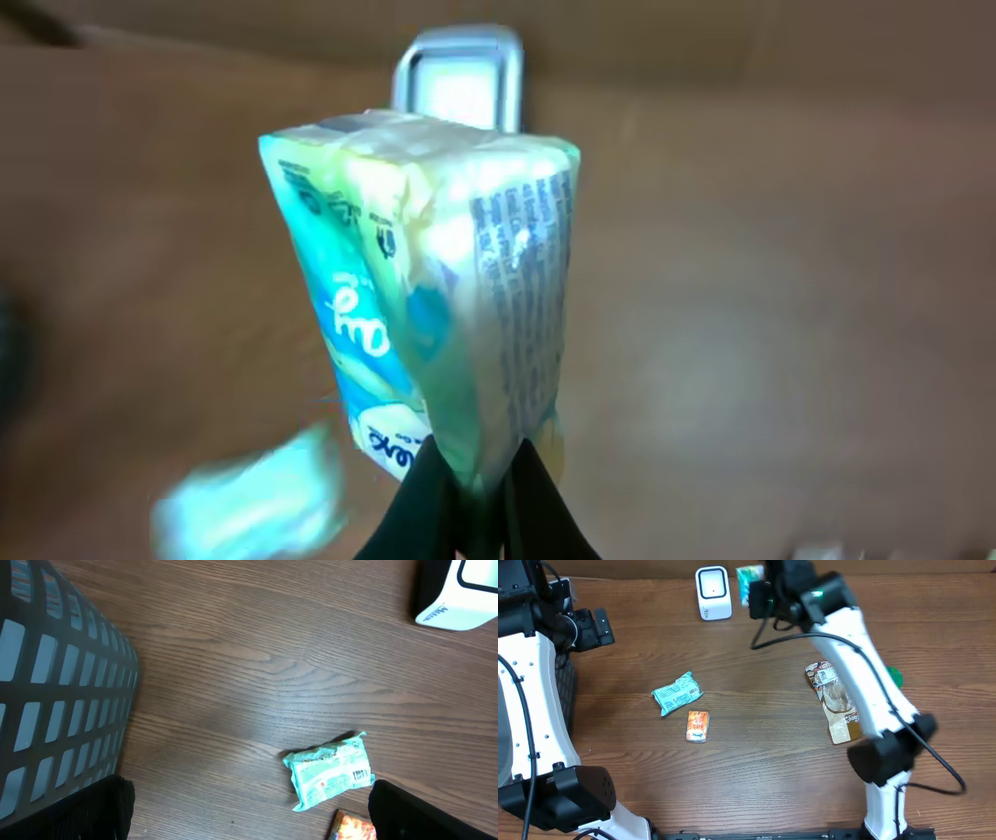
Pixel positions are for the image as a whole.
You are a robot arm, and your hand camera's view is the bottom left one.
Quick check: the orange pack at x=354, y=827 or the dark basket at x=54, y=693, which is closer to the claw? dark basket
